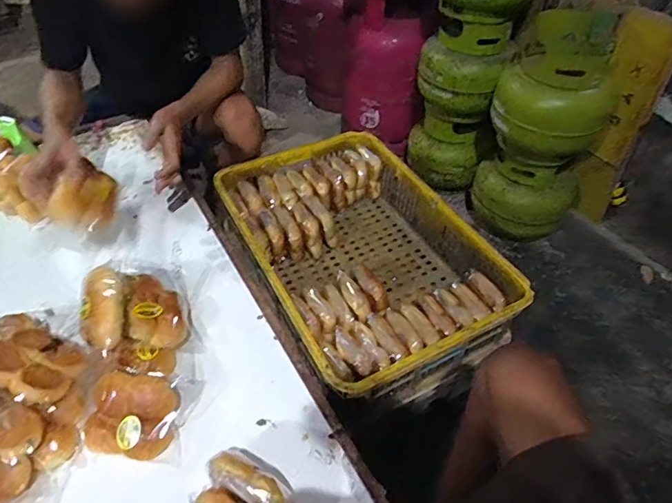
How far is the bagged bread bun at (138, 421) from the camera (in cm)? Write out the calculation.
Opposite edges: (89, 415), (176, 432)
True size: about 12.2 cm
Size in pixels = sqrt((176 - 89)^2 + (432 - 415)^2) = 89 px
Focal length: about 480 px
Distance from the camera = focal length * true size / size in pixels = 480 * 12.2 / 89 = 65.8 cm
